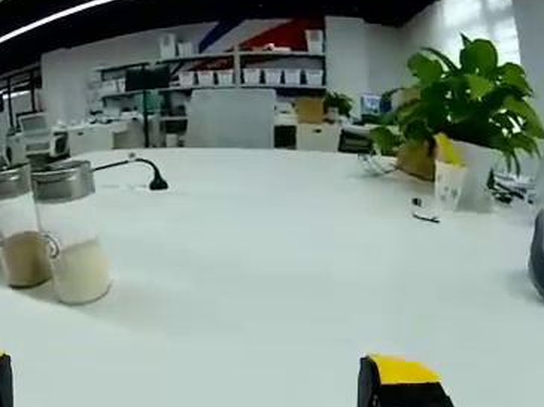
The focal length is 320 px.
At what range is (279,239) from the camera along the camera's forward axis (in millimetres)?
398

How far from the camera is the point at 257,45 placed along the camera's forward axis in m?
4.88

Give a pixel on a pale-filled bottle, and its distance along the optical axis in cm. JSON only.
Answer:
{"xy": [76, 252], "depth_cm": 21.9}

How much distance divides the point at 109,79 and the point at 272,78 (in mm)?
2764

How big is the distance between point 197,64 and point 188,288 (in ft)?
17.59

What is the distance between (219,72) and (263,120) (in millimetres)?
3980

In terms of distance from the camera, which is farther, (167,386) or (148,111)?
(148,111)

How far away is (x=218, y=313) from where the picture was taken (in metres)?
0.25

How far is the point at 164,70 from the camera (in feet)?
12.10

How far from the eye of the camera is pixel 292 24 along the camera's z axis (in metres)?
4.76

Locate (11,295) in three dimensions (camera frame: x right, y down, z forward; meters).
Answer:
(-0.247, 0.091, 0.217)

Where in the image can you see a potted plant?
(467, 100)

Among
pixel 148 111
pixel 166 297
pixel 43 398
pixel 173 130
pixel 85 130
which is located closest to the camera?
pixel 43 398

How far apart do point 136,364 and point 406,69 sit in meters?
5.78

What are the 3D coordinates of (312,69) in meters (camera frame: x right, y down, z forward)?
(0.760, -2.176, 4.849)

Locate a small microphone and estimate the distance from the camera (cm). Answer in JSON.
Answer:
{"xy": [158, 184], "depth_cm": 58.8}

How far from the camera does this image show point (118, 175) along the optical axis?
28.19 inches

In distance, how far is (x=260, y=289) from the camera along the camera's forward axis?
11.28 inches

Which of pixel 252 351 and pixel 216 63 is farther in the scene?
pixel 216 63

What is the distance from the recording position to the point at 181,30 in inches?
186.73
